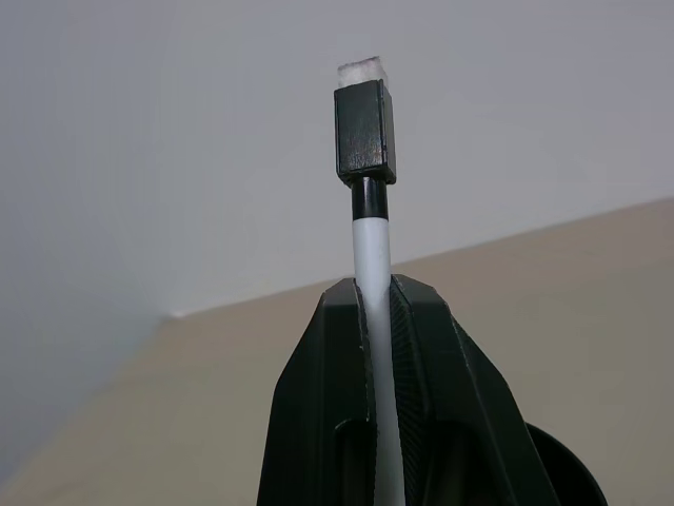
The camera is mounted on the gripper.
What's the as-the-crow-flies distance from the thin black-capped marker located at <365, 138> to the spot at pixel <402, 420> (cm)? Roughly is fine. 7
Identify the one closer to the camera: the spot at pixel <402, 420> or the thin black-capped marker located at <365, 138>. spot at pixel <402, 420>
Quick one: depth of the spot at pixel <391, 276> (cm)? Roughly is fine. 10
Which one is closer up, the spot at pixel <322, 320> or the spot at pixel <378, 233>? spot at pixel <322, 320>
